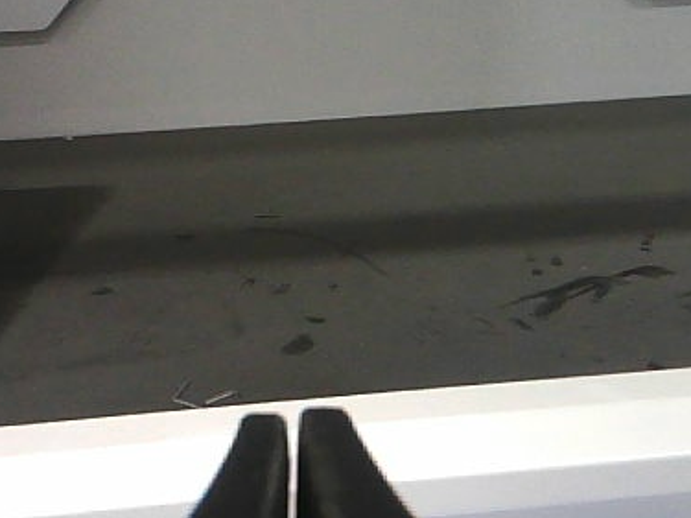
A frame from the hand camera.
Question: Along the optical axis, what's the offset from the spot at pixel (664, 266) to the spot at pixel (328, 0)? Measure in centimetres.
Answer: It's 43.6 centimetres deeper.

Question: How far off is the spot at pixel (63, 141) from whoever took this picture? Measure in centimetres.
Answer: Maybe 106.6 centimetres.

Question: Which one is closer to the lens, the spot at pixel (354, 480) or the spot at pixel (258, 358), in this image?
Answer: The spot at pixel (354, 480) is closer.

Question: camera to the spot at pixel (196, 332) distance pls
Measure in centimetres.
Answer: Somewhere near 55.2 centimetres.

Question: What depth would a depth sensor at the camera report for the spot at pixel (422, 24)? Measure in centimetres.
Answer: The camera is 109.8 centimetres from the spot at pixel (422, 24).

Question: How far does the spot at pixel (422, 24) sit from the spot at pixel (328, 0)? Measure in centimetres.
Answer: 11.8 centimetres

